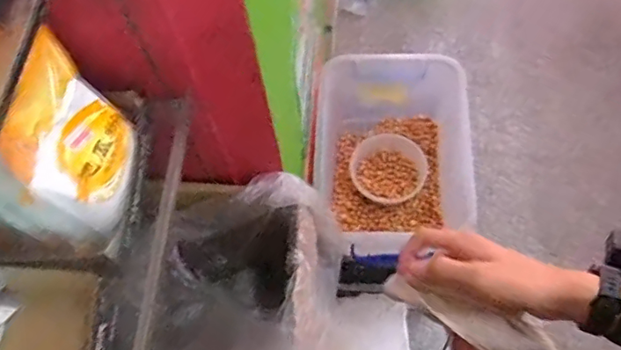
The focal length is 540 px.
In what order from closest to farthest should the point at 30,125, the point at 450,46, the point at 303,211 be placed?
1. the point at 30,125
2. the point at 303,211
3. the point at 450,46

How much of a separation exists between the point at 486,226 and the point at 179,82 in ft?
3.983

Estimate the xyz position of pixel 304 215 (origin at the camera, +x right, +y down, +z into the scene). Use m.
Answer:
(-0.008, 0.058, 0.757)

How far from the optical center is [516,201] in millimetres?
1614

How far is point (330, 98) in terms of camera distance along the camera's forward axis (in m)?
1.219

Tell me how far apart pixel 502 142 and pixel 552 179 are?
0.626ft

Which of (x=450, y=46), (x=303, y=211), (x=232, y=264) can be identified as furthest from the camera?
(x=450, y=46)

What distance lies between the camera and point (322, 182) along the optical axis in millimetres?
1195

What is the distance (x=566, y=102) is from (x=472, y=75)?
31.5cm

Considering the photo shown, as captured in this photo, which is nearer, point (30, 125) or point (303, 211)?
point (30, 125)

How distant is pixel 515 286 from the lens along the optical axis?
0.433 m

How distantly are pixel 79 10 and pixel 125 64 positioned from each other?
0.082m

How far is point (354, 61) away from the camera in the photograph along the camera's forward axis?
1118 mm

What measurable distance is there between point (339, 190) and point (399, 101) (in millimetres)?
243

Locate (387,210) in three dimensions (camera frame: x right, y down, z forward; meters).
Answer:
(0.165, 0.076, 1.145)

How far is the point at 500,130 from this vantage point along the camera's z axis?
5.731ft

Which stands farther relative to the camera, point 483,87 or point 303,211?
point 483,87

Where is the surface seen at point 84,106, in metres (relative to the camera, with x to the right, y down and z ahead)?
(-0.190, -0.057, 0.451)

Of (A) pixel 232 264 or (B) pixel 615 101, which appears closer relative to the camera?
(A) pixel 232 264

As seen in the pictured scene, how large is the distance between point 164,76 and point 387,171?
0.677 m

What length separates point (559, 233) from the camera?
5.125 feet

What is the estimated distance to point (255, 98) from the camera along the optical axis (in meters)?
0.623

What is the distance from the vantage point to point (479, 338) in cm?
45.9
